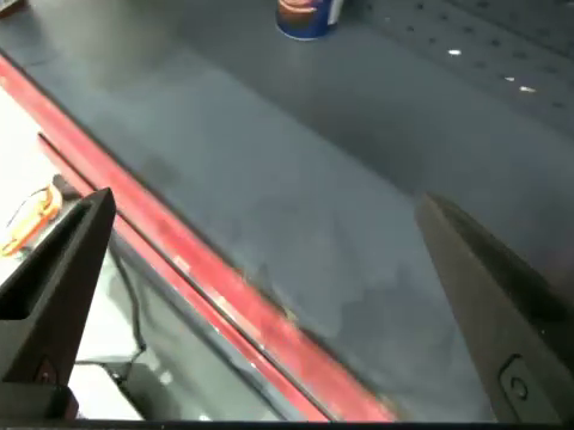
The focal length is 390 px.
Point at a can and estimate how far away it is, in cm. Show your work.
Pixel: (301, 22)
Edges: (276, 20), (337, 20)
Size in pixels = 337 - 276 = 61 px
True size ≈ 6.5 cm
Depth = focal length * true size / size in pixels = 390 * 6.5 / 61 = 41.6 cm
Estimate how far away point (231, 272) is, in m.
0.304
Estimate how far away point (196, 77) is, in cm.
40.5
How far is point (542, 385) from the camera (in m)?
0.071
